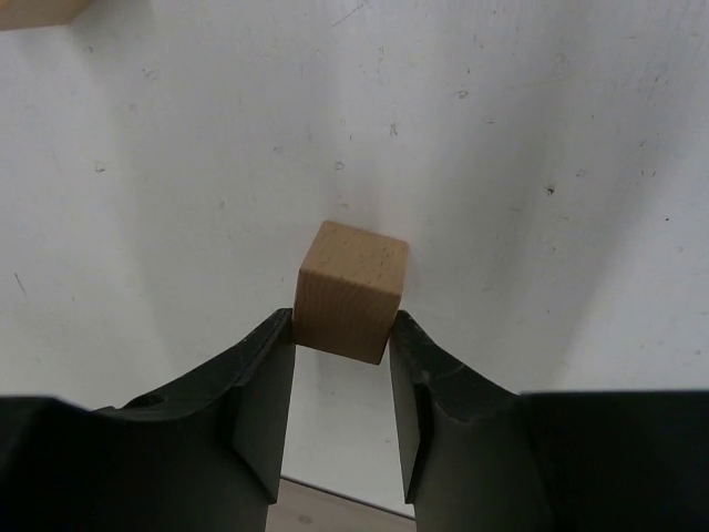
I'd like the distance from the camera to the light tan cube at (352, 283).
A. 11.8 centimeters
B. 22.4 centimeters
A. 11.8 centimeters
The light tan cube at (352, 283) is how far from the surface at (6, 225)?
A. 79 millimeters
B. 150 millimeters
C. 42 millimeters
B. 150 millimeters
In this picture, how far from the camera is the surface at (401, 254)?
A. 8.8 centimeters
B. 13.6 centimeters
B. 13.6 centimeters
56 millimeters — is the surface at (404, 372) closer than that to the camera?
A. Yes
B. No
B. No
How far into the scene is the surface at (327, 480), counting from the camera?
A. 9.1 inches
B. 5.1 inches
A. 9.1 inches
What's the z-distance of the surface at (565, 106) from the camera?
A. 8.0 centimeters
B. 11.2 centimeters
B. 11.2 centimeters
